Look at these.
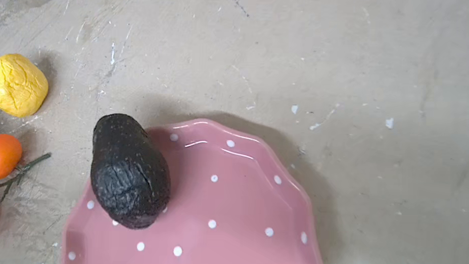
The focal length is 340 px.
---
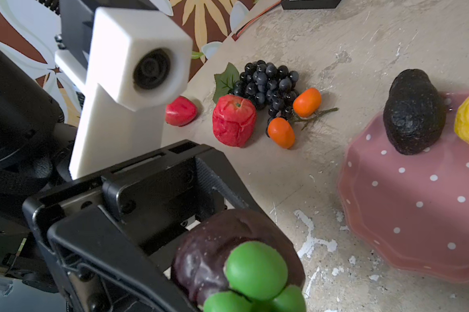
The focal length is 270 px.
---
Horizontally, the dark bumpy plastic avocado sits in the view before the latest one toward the left.
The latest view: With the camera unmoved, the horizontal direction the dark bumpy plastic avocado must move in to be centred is left.
